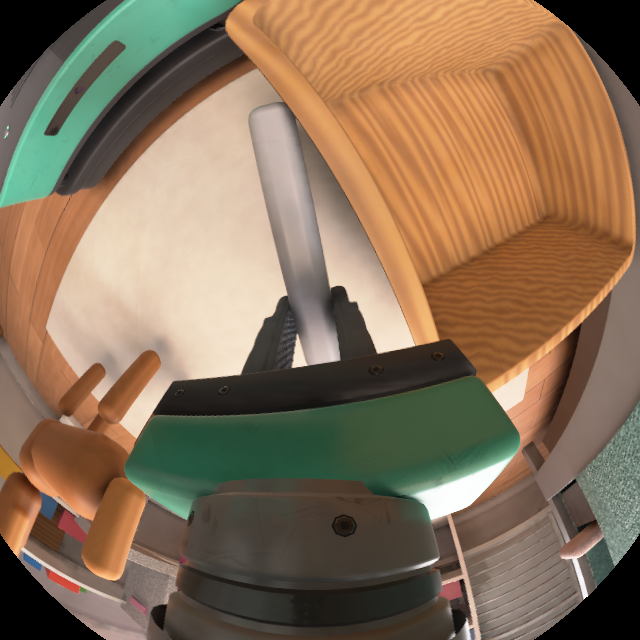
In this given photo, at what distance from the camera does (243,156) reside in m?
0.275

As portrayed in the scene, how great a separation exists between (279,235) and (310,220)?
0.021 m

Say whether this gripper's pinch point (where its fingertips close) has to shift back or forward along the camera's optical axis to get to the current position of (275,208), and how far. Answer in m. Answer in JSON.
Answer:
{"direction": "back", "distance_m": 0.060}

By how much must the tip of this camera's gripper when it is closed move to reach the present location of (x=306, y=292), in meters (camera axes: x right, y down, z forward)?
(-0.004, -0.005, -0.036)

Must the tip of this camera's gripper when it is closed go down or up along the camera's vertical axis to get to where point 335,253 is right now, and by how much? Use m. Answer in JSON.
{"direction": "up", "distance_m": 0.090}

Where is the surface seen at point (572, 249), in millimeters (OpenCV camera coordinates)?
(420, -117, 206)

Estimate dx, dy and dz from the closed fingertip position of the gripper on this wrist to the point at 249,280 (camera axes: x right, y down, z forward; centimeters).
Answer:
(-11.1, -5.2, 18.0)

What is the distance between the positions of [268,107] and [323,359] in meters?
0.178

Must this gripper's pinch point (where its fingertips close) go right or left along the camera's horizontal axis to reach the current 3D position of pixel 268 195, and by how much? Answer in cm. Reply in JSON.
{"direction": "left", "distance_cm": 2.6}

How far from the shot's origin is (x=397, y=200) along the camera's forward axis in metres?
0.302

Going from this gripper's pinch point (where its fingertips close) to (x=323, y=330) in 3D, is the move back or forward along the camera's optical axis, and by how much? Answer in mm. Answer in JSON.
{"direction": "back", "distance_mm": 24}

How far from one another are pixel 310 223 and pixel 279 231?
0.019 m

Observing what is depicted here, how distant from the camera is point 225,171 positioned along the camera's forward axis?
0.284 meters

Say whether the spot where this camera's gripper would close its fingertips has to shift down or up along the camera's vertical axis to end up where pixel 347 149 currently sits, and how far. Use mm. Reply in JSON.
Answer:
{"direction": "up", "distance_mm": 84}

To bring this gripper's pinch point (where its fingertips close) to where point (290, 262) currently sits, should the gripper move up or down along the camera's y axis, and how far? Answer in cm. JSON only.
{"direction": "up", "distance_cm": 2.3}

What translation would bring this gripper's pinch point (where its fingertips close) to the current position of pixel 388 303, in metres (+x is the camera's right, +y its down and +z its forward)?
(0.122, -0.016, 0.201)

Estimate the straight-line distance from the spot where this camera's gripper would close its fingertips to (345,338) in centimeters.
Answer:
8.1

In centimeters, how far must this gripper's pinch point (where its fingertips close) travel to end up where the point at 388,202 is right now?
22.8

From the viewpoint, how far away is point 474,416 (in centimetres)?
4.3

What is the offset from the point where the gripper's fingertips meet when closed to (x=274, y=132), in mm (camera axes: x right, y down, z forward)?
(-22, -97, -82)
